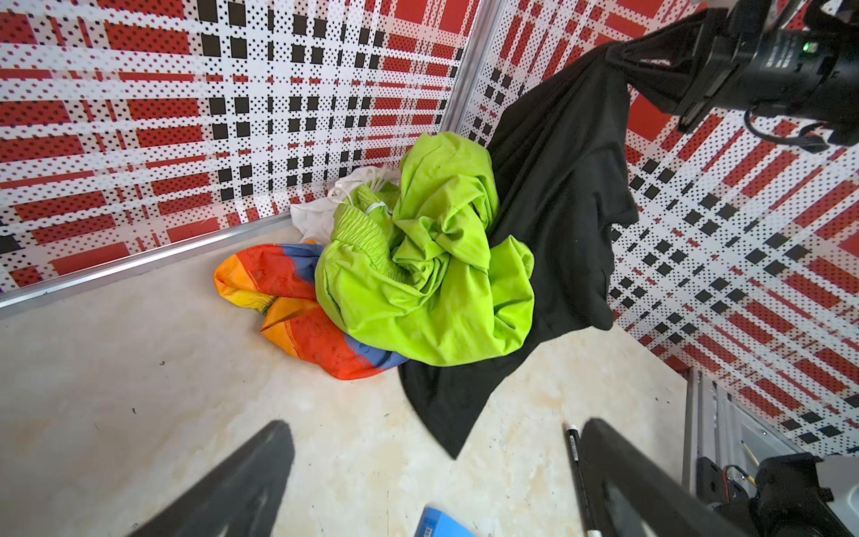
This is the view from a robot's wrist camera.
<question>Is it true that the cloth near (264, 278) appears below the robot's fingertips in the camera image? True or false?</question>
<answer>False.</answer>
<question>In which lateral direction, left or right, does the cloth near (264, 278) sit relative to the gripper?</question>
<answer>Left for the cloth near (264, 278).</answer>
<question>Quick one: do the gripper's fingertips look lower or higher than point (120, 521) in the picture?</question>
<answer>In the picture, the gripper's fingertips appear higher than point (120, 521).</answer>
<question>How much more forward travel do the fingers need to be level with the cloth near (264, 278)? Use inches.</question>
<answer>That'd be 10.6 in.</answer>
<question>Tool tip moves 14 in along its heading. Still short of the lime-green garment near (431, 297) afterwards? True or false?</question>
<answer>false</answer>
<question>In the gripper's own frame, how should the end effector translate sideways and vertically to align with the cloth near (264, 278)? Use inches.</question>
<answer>Shift 8.2 in left and 3.7 in down.</answer>
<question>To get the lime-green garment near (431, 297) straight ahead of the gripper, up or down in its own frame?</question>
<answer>Move the gripper down.</answer>
